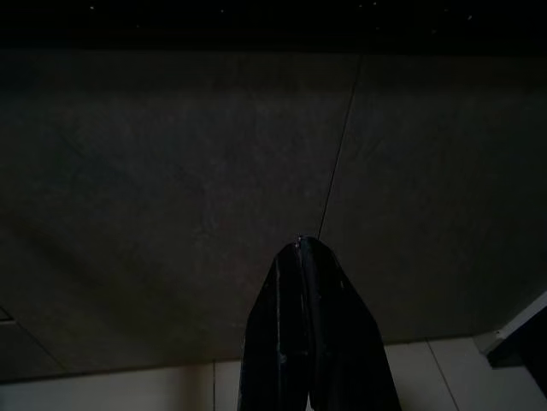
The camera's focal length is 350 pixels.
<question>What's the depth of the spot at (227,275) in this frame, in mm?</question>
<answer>518 millimetres</answer>
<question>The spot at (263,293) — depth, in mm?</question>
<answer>85 millimetres</answer>
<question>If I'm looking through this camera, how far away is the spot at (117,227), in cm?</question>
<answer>42.3 centimetres</answer>
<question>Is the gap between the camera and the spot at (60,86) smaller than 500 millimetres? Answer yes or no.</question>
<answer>yes</answer>
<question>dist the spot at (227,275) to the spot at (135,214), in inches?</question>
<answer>6.8 inches</answer>
